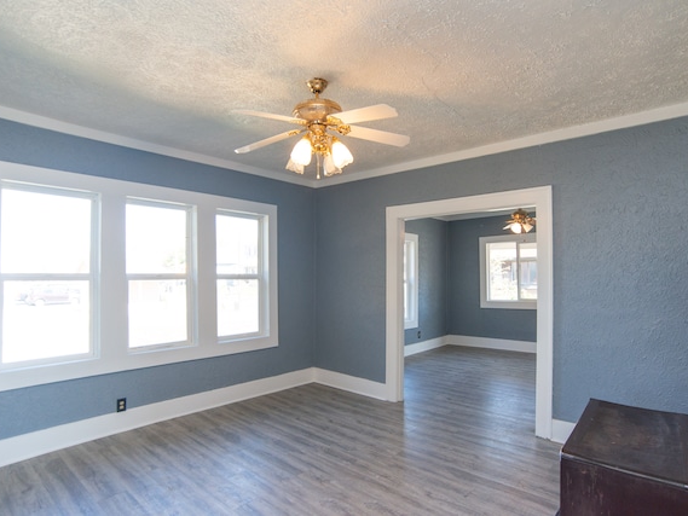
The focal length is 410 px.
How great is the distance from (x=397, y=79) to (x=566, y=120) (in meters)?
1.61

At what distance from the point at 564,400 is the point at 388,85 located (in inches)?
115

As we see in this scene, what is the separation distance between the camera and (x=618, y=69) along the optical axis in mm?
2449

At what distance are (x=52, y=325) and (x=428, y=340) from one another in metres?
6.11

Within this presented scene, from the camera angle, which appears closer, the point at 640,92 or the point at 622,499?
the point at 622,499

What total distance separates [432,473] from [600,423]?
4.04ft

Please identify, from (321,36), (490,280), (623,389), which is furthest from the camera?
(490,280)

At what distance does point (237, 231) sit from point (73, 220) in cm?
166

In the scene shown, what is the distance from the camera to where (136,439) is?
133 inches

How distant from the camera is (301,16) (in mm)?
1888

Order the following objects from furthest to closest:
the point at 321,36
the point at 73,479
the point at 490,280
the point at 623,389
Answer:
the point at 490,280, the point at 623,389, the point at 73,479, the point at 321,36

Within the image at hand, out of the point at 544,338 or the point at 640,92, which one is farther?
the point at 544,338

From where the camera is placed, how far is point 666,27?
2025mm

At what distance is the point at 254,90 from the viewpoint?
263 centimetres

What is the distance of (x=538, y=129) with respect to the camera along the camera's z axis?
11.5 feet

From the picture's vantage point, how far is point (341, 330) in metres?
5.07

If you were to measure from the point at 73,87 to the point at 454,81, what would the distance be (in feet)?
8.09

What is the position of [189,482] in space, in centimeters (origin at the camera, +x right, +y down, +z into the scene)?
(-106, 153, 273)

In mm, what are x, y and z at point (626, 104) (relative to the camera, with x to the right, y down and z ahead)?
(2019, -1097, 2970)

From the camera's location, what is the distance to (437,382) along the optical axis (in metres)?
5.39

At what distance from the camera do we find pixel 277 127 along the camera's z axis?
3321 mm

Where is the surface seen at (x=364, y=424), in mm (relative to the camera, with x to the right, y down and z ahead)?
(190, 1570, 3819)

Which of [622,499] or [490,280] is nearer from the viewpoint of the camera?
[622,499]
